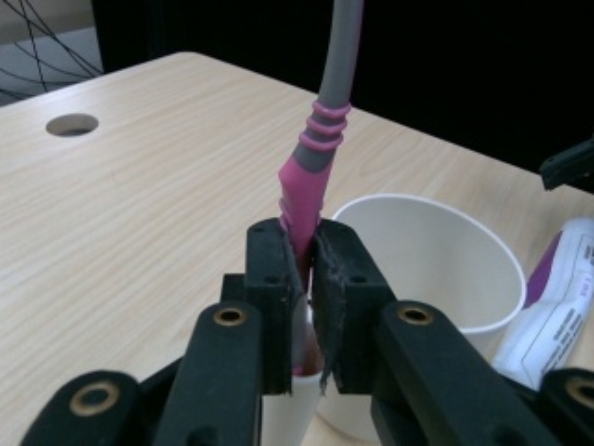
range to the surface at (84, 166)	34 cm
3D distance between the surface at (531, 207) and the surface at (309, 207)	36 cm
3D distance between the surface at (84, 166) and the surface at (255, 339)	33 cm
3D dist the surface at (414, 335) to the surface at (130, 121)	41 cm
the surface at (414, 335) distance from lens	7 cm
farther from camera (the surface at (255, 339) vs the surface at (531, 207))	The surface at (531, 207)
